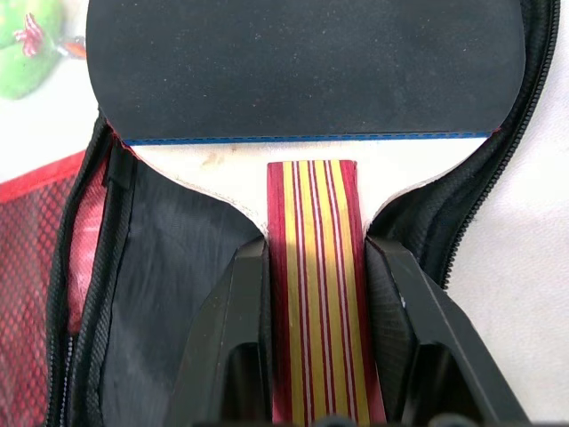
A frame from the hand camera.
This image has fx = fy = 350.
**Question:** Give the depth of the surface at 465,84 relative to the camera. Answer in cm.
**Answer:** around 10.8 centimetres

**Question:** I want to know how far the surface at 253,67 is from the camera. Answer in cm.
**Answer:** around 11.1 centimetres

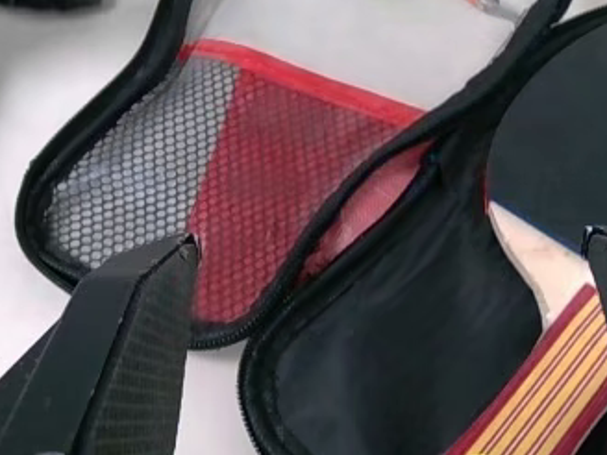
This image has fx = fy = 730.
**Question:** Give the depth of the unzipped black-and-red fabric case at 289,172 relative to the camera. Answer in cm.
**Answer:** around 27.2 centimetres

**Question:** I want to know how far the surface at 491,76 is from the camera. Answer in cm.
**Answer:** around 26.4 centimetres

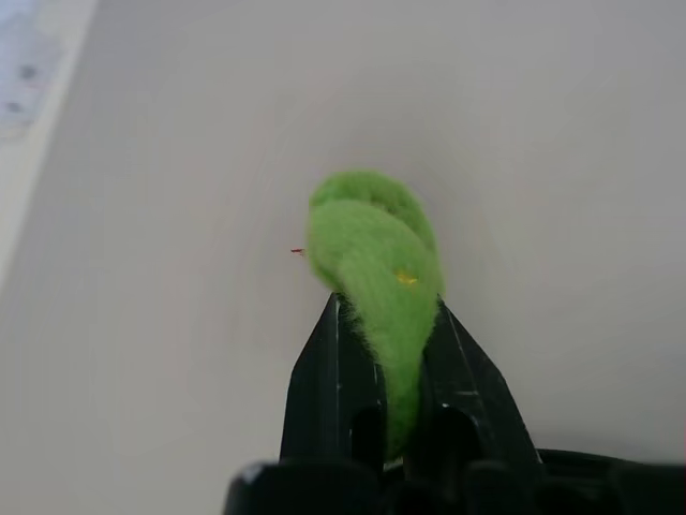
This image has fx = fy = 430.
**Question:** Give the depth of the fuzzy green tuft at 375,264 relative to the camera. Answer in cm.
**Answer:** around 7.4 centimetres

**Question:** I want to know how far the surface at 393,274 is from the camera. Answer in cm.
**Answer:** around 7.4 centimetres

